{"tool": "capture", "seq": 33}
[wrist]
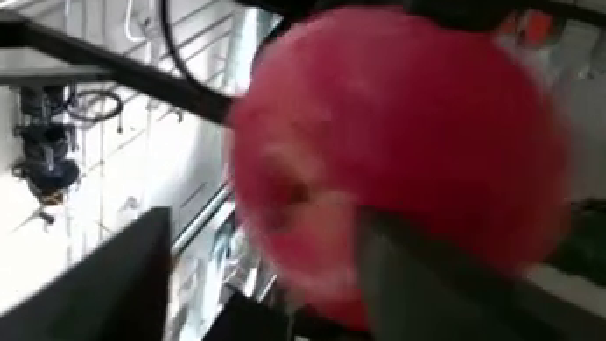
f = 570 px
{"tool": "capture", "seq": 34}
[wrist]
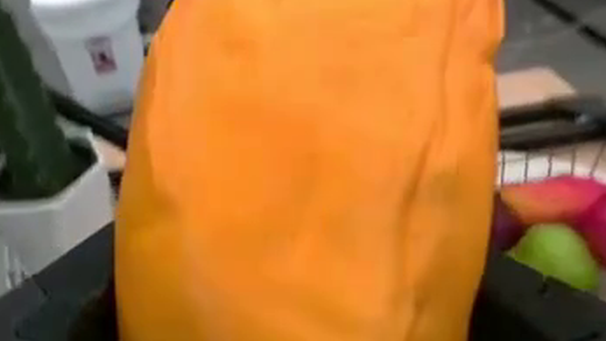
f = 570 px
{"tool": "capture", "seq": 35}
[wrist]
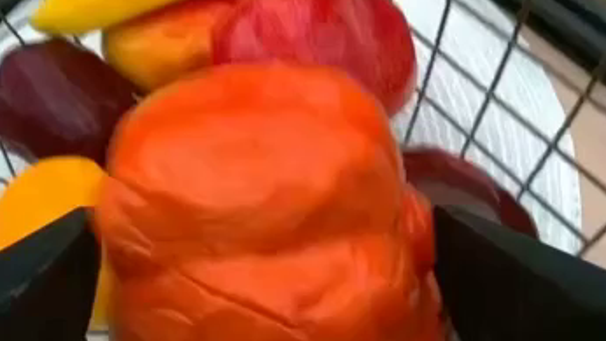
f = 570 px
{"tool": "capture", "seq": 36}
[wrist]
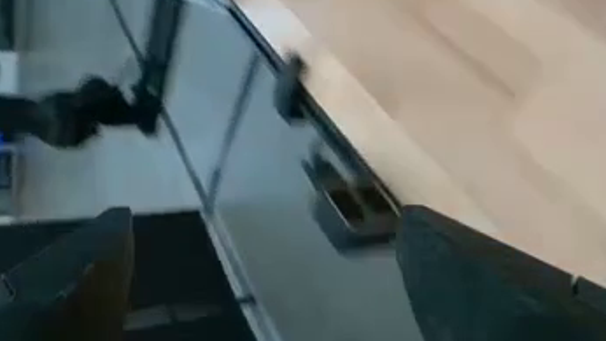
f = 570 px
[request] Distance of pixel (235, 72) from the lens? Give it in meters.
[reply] That's 2.33 meters.
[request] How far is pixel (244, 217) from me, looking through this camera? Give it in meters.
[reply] Approximately 2.40 meters.
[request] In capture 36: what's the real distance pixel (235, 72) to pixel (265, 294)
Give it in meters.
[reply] I get 0.91 meters.
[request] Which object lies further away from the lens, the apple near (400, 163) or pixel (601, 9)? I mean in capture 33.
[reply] pixel (601, 9)
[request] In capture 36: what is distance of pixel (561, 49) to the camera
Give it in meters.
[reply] 0.31 meters or so.
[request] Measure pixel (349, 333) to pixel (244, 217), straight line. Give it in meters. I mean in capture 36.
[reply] Roughly 0.73 meters.
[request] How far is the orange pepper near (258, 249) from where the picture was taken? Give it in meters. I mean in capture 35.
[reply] Somewhere near 0.09 meters.
